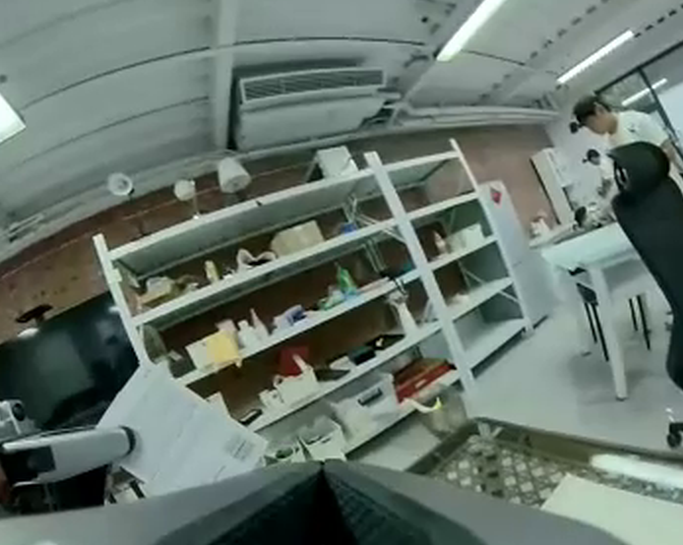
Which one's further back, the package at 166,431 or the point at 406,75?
the point at 406,75
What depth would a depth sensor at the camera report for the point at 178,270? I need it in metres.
2.05 m
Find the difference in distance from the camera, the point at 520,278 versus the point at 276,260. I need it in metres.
0.81 m
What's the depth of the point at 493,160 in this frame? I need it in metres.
3.71 m
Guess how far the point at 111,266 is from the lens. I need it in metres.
1.41 m
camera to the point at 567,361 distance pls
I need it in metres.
1.75 m
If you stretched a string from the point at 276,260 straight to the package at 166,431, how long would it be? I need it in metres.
1.60 m
